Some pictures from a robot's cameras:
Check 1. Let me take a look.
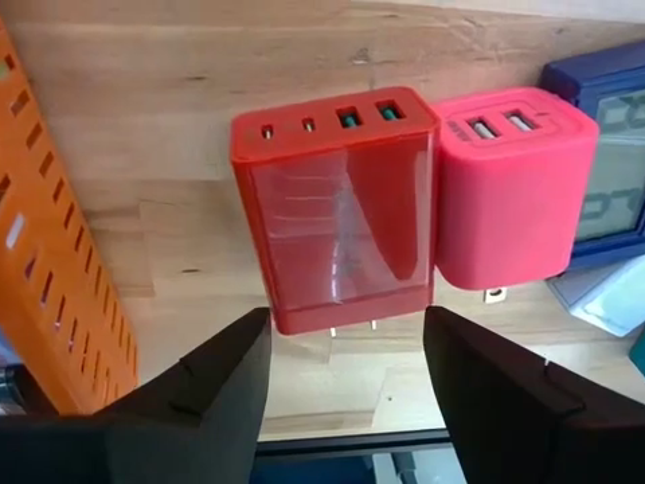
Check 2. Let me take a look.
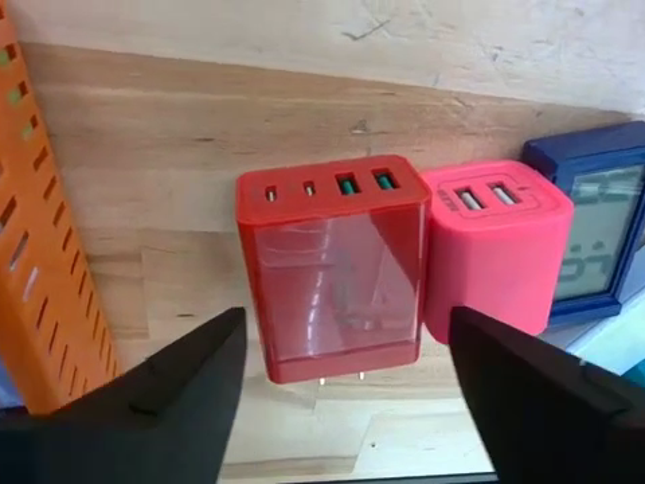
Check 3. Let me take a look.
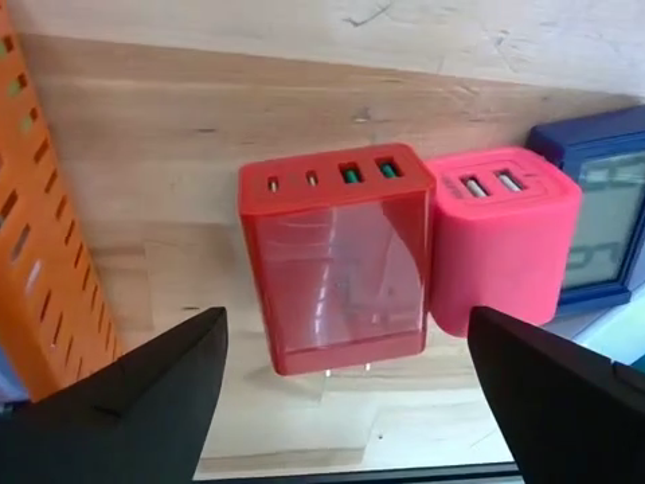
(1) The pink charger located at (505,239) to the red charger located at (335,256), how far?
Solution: approx. 3.9 cm
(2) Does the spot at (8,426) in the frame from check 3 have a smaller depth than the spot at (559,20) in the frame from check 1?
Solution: yep
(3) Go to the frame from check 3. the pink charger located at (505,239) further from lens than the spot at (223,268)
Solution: nope
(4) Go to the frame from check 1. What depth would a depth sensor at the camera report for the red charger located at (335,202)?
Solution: approx. 9.7 cm
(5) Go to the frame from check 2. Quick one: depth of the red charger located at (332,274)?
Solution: approx. 10.5 cm
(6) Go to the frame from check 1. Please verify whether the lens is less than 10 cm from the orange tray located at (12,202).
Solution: yep
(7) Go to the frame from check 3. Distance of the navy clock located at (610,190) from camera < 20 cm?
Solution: yep
